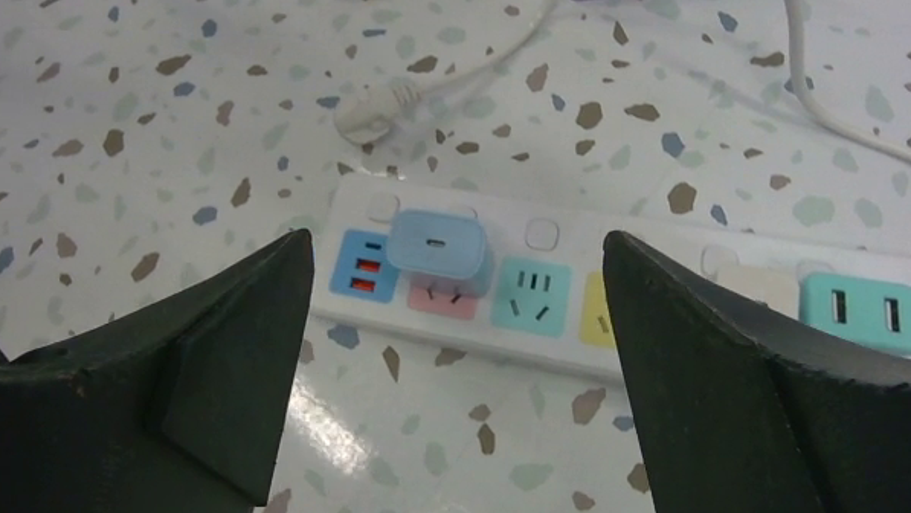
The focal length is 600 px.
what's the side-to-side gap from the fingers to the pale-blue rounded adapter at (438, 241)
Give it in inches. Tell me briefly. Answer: From here, 0.3 inches to the left.
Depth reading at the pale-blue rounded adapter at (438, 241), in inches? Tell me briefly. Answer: The depth is 10.2 inches.
